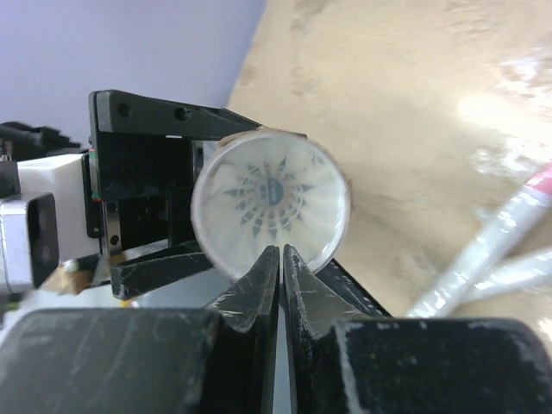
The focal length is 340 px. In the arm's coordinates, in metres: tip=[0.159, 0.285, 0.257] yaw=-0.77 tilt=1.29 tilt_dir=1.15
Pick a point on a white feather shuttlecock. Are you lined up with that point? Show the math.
White feather shuttlecock: at (271, 189)
Going straight down, the gripper lands at: (467, 274)
Error right in the image ≈ -0.015 m
Error up in the image ≈ 0.034 m
Image right, in the arm's axes = (cos(yaw), sin(yaw)) = (cos(-0.77), sin(-0.77)) = (0.718, -0.696)
Image up, in the arm's axes = (-sin(yaw), cos(yaw)) = (0.696, 0.718)
Move = error right · image right + error up · image up = -0.015 · (0.718, -0.696) + 0.034 · (0.696, 0.718) = (0.013, 0.035) m
Goal = tip + move = (0.159, 0.285) + (0.013, 0.035) = (0.172, 0.320) m
Length of the move = √(0.013² + 0.035²) = 0.037 m
Lined up (within 0.02 m)? 0.037 ≥ 0.02, so no
